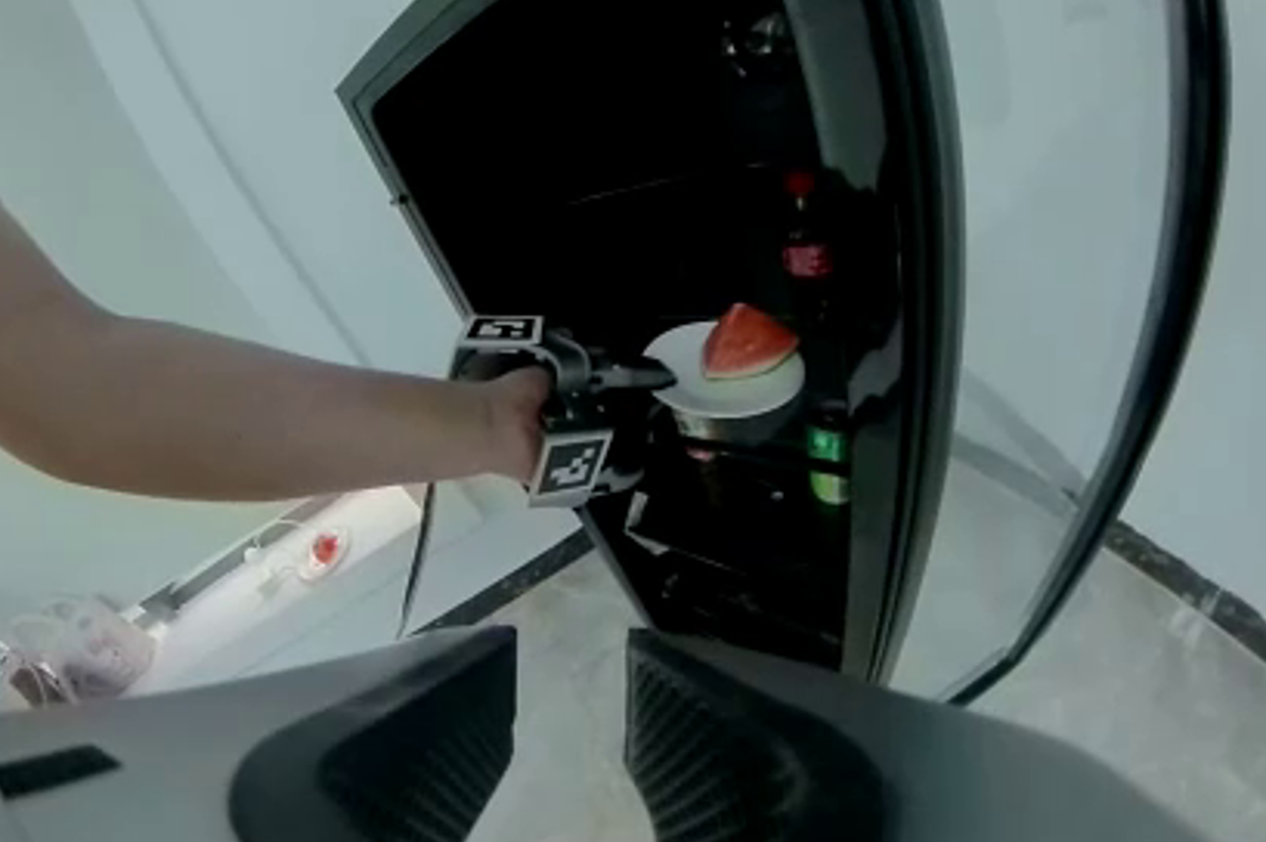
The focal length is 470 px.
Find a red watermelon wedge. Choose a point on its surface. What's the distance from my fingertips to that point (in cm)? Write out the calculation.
Where the fingertips would meet: at (556, 629), depth ≈ 10.7 cm
Red watermelon wedge: at (750, 342), depth ≈ 40.8 cm
Ahead = object depth − fingertip depth = 40.8 − 10.7 = 30.1 cm
Right of the fingertips ≈ 15.6 cm
Down from the fingertips ≈ -11.4 cm
Total distance = √(ahead² + right² + down²) = √(30.1² + 15.6² + (-11.4)²) = 35.8 cm
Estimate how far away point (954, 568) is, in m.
0.78
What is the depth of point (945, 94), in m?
0.10
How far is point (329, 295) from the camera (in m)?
0.72
